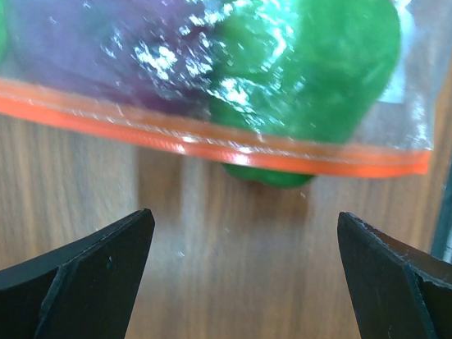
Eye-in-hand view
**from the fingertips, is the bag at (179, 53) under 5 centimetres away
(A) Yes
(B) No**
(B) No

